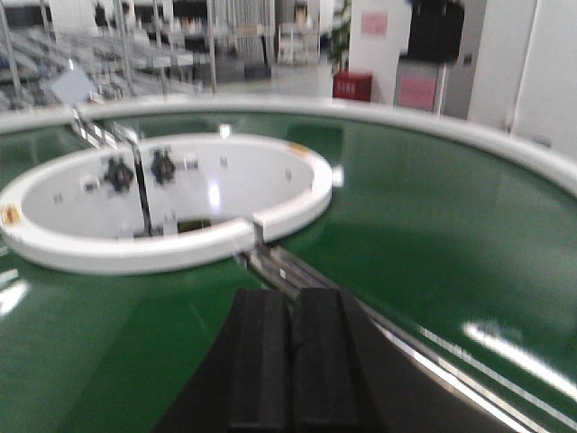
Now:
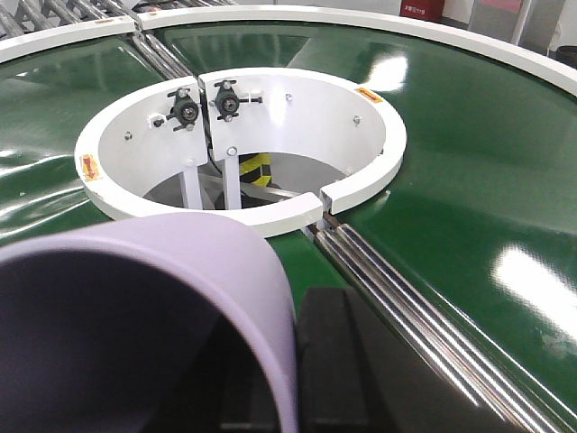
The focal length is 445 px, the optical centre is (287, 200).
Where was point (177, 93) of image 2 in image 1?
[111, 160]
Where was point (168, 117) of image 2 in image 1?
[101, 182]
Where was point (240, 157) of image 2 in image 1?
[179, 224]
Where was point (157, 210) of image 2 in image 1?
[79, 243]
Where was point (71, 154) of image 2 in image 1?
out of view
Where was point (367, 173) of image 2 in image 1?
[297, 203]
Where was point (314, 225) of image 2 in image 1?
[246, 252]
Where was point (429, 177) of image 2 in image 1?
[358, 210]
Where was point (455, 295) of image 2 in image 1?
[389, 296]
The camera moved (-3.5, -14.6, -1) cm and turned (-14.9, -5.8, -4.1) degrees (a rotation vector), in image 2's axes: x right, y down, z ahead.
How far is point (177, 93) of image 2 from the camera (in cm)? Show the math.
Match in image 1: (111, 160)
Lens distortion: small
Corrected for the turn = (111, 160) rotated by (14.9, 5.8, 4.1) degrees = (160, 30)
Shift in y = 30 − 93 = -63 px
Pixels from centre = 30 − 200 = -170 px
Depth = (focal length × move down − pixels from centre × move ahead) / shift = (445 × (-14.6) − (-170) × (-1)) / (-63) = (-6497 − 170) / (-63) = -6667 / (-63) = 105.8 cm
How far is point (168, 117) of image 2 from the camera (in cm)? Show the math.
Match in image 1: (101, 182)
Lens distortion: small
Corrected for the turn = (101, 182) rotated by (14.9, 5.8, 4.1) degrees = (150, 53)
Shift in y = 53 − 117 = -64 px
Pixels from centre = 53 − 200 = -147 px
Depth = (focal length × move down − pixels from centre × move ahead) / shift = (445 × (-14.6) − (-147) × (-1)) / (-64) = (-6497 − 147) / (-64) = -6644 / (-64) = 103.8 cm
